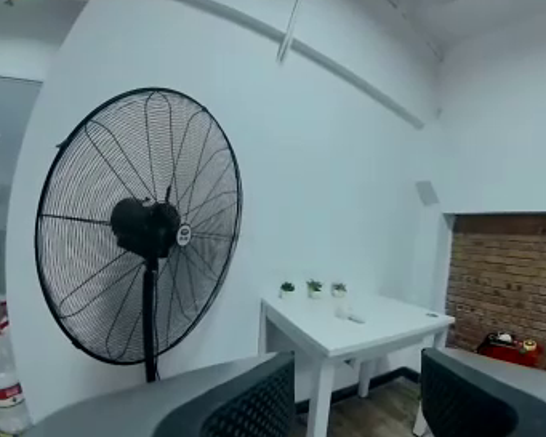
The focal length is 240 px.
Q1. Which is the closer of the two, point (156, 236) or point (493, 234)?
A1. point (156, 236)

Q2. Depth to point (232, 74), please.
A2. 114 cm

Q3. What is the depth value of point (473, 303)?
A3. 128 cm

Q4. Compute the depth of point (471, 338) in camera coordinates.
A4. 122 cm

Q5. How far does the camera sit from point (306, 242)?
A5. 126 cm

